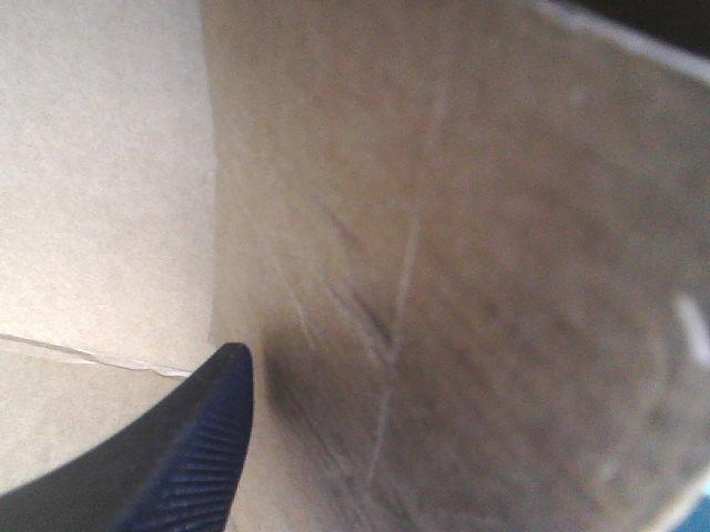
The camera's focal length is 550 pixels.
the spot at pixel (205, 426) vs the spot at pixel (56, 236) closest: spot at pixel (205, 426)
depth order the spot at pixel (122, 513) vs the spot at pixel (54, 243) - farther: spot at pixel (54, 243)
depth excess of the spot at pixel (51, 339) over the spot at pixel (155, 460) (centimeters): 13
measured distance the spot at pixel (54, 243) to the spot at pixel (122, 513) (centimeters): 15
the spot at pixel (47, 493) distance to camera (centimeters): 7
